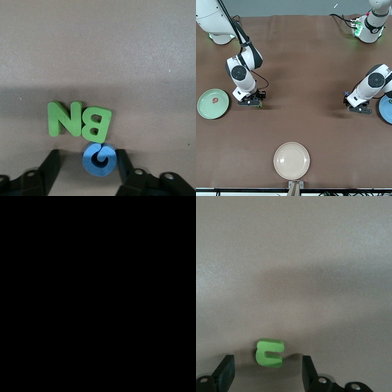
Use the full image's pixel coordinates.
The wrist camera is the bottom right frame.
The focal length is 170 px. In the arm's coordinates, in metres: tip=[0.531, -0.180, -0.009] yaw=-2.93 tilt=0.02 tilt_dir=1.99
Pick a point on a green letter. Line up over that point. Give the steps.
Green letter: pixel (261, 353)
Spot straight below the gripper: (267, 369)
Gap right in the image ≈ -0.005 m
Gap up in the image ≈ 0.019 m
Image right, in the arm's axes = (cos(yaw), sin(yaw)) = (cos(-2.93), sin(-2.93)) = (-0.978, -0.210)
Image up, in the arm's axes = (-sin(yaw), cos(yaw)) = (0.210, -0.978)
Move = gap right · image right + gap up · image up = -0.005 · (-0.978, -0.210) + 0.019 · (0.210, -0.978) = (0.009, -0.018) m
New position = tip + move = (0.531, -0.180) + (0.009, -0.018) = (0.540, -0.198) m
Distance to move = √(0.009² + (-0.018)²) = 0.02012 m
Already lined up (within 0.02 m)? 0.02012 ≥ 0.02, so no
